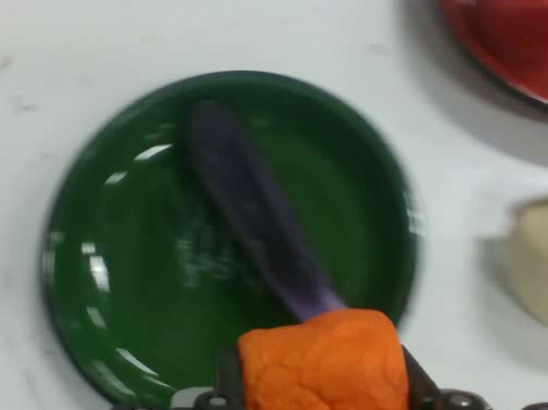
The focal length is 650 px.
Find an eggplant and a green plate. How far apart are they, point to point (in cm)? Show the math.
Eggplant: pixel (260, 216), depth ≈ 36.1 cm
Green plate: pixel (102, 325), depth ≈ 38.5 cm
Difference in the image plane ≈ 11.0 cm
Depth difference = 38.5 - 36.1 = 2.4 cm
Distance = sqrt(difference in the image plane^2 + depth difference^2) = sqrt(11.0^2 + 2.4^2) = 11.3 cm
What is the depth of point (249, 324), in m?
0.380
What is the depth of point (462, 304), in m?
0.368
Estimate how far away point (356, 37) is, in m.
0.414
